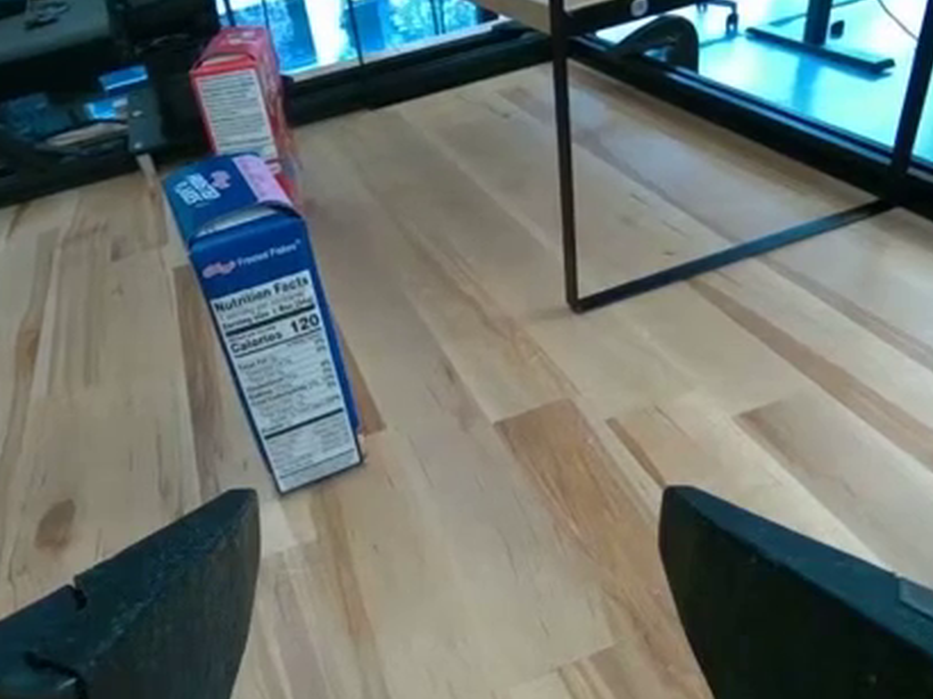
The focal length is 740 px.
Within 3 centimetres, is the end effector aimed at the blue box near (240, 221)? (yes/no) no
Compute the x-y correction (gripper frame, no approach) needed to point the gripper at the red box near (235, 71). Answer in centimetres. 10.8 left; 7.8 up
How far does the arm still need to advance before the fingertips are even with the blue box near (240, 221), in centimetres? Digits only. 15.6
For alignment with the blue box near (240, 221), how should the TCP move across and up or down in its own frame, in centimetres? 6.4 left; 2.1 up
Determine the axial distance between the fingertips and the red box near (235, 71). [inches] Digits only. 14.8
